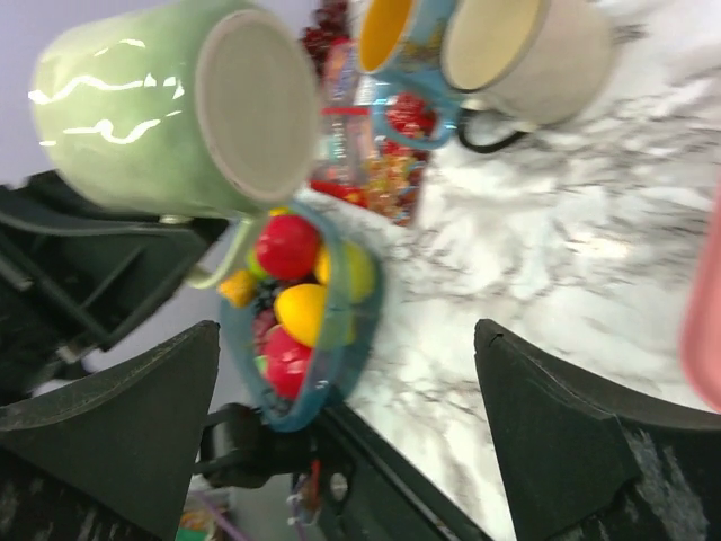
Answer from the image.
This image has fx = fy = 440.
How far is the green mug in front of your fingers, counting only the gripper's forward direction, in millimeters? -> 56mm more.
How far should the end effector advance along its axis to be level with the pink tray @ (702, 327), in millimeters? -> The pink tray: 49mm.
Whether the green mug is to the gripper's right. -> no
